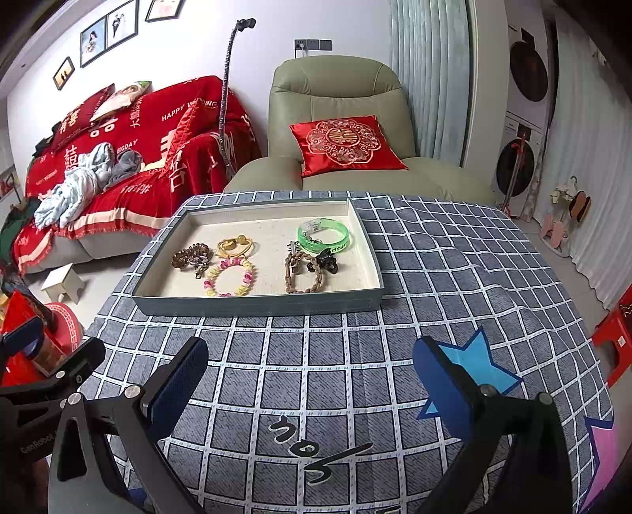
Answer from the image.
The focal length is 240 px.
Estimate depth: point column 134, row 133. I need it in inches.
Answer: 43.4 inches
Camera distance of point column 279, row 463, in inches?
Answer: 5.6 inches
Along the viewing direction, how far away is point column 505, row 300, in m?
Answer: 0.240 meters
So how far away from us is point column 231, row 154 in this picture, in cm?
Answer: 107.7 centimeters
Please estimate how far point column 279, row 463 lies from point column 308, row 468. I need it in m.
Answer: 0.023 meters
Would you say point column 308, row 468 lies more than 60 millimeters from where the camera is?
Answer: yes
